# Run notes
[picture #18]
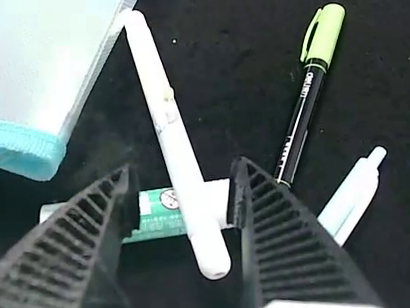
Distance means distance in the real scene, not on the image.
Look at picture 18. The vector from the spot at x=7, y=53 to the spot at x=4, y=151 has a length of 7 centimeters.
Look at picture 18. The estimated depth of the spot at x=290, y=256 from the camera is 10 centimeters.
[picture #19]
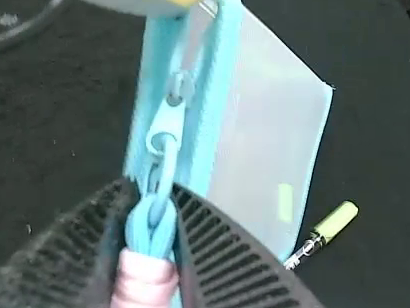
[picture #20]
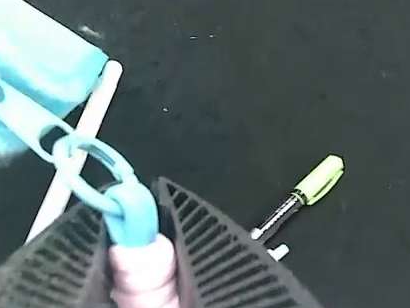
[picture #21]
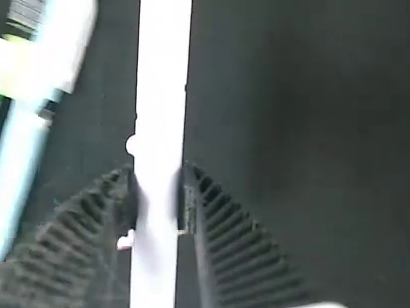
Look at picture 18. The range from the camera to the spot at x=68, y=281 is 9 centimeters.
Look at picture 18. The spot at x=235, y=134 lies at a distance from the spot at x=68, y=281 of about 13 centimeters.
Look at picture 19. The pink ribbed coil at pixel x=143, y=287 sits 11 centimeters from the camera.
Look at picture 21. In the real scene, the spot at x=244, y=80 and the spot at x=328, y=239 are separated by 8 centimeters, point to point.
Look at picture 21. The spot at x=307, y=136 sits 20 centimeters from the camera.
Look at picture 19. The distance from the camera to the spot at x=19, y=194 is 27 centimeters.
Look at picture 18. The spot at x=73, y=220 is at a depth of 11 centimeters.
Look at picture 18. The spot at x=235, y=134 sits 21 centimeters from the camera.
